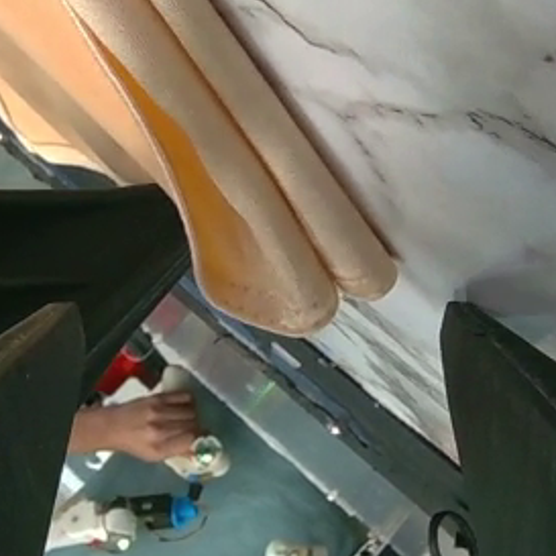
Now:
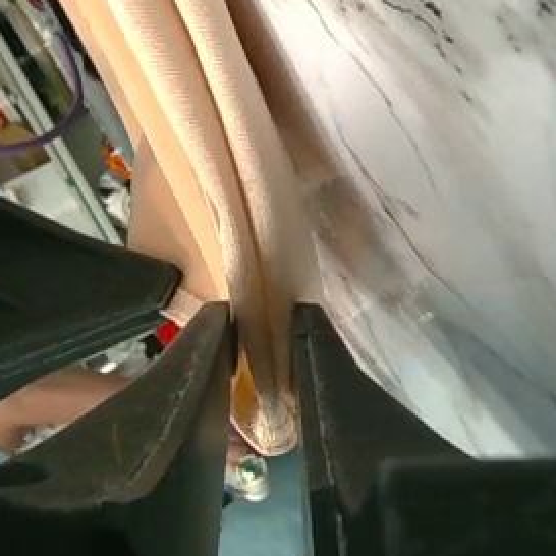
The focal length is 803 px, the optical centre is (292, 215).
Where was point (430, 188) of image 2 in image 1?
out of view
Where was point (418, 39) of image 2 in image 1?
out of view
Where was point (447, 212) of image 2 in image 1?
out of view
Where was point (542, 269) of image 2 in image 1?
out of view
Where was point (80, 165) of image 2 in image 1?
out of view
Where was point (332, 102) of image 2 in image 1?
out of view
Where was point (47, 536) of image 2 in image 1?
on the gripper
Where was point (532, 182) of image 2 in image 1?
out of view
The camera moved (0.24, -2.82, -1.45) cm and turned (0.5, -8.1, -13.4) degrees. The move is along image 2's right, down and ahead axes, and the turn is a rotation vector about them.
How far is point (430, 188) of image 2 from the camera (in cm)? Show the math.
In image 1: out of view, so can't triangulate
Depth by eye ≈ 10.3 cm
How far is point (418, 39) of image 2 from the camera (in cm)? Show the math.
In image 1: out of view, so can't triangulate
Depth by eye ≈ 8.1 cm
